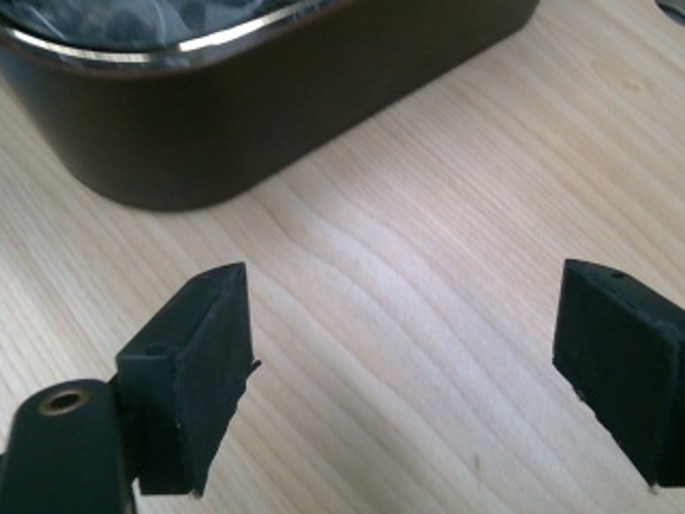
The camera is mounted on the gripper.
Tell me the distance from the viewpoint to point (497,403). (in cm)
Approx. 15.2 centimetres.
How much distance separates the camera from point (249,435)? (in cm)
Approx. 13.8 centimetres.
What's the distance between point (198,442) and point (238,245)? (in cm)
Approx. 10.0 centimetres.
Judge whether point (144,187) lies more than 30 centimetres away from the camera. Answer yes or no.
No.
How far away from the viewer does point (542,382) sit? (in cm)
Approx. 15.7 centimetres.
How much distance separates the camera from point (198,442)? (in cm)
Approx. 6.9 centimetres.
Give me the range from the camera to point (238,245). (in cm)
Approx. 16.3 centimetres.
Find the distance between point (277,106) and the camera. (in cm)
Approx. 14.4 centimetres.
